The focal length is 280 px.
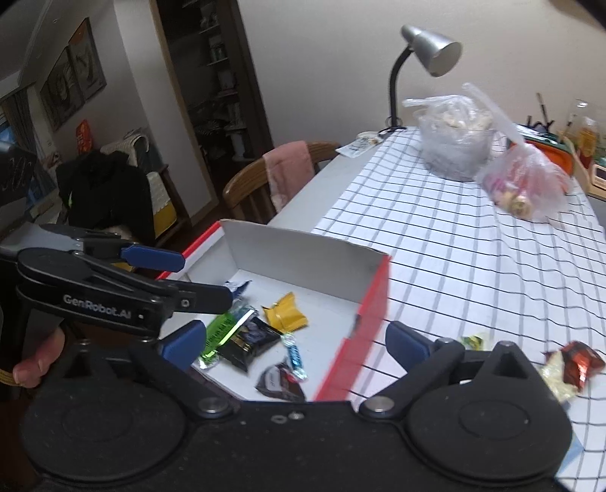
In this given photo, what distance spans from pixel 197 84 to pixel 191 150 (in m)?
1.443

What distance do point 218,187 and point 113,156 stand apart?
1.304 m

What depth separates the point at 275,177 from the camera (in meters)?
0.878

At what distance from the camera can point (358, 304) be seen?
15.62 inches

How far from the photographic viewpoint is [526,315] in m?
0.306

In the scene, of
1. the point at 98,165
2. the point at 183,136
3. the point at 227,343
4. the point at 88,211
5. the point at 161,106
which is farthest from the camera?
the point at 183,136

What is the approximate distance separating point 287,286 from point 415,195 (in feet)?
1.199

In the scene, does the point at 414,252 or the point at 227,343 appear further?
the point at 414,252

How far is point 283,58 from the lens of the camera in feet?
3.179

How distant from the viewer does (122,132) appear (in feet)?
5.850

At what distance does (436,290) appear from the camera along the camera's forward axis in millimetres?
387

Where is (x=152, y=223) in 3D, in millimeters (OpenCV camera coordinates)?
(-942, -218, 1654)

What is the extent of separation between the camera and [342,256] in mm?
357

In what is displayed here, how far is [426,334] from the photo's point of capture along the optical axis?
0.337 metres

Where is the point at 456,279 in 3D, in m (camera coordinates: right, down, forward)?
(0.249, 0.034, 0.393)

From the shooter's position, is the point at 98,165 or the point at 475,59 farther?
the point at 98,165

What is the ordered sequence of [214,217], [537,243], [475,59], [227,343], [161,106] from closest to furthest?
[227,343]
[537,243]
[475,59]
[161,106]
[214,217]

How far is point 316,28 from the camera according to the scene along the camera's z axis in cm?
82.3

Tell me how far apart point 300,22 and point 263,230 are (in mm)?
983

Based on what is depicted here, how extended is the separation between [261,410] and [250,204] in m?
0.838

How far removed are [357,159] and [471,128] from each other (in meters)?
0.349

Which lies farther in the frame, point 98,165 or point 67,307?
point 98,165

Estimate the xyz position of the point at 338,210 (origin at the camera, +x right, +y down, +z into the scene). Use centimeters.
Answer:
(8.6, -9.9, 58.9)
